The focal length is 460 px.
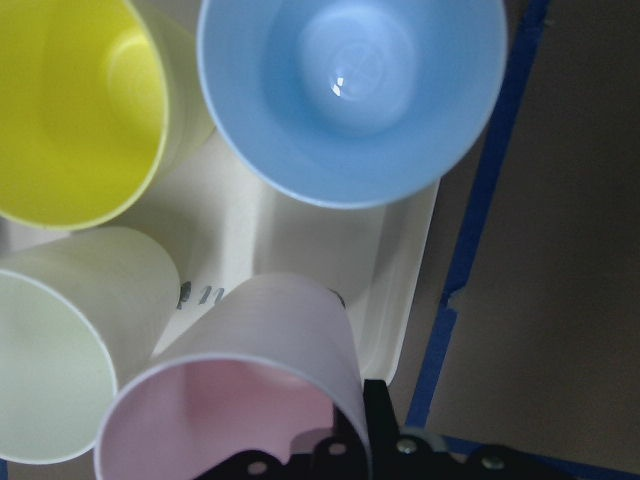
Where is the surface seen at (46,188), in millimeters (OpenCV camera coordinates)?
(-91, -18, 152)

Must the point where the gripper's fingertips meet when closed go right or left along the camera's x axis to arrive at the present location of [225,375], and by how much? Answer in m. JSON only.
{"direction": "left", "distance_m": 0.052}

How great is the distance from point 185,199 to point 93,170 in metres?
0.05

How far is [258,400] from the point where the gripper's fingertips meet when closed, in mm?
52

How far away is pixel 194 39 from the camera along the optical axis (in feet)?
0.53

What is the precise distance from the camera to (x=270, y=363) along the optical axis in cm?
12.0

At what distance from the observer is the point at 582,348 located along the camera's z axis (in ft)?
0.74

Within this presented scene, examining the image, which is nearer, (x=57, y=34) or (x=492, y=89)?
(x=492, y=89)

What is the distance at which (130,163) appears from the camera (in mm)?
192

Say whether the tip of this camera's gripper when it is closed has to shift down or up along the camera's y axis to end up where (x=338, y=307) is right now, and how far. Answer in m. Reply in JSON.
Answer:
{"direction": "up", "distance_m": 0.030}

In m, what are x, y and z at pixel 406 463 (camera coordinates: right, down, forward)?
(0.019, 0.051, 0.106)

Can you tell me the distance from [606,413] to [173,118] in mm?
247

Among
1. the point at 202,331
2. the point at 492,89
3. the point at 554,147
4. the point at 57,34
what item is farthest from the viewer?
the point at 554,147

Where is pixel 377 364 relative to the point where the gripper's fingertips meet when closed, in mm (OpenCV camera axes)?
(15, 5, 75)

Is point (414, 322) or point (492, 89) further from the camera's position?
point (414, 322)

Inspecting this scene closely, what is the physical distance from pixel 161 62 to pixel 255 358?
0.08 m

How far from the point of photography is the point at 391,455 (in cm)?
11.0

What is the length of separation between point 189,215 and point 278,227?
0.141 ft

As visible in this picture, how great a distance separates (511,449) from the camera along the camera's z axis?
10.7 cm

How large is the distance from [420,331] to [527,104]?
0.12 m

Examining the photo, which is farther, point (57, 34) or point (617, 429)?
point (617, 429)

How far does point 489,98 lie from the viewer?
0.371ft

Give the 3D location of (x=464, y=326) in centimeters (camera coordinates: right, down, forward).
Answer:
(7.0, 4.2, 22.8)

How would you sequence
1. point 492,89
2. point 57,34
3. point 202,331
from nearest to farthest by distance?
point 492,89 → point 202,331 → point 57,34

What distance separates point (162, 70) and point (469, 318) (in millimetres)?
176

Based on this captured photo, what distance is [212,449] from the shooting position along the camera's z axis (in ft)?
0.56

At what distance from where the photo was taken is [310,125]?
17.8 cm
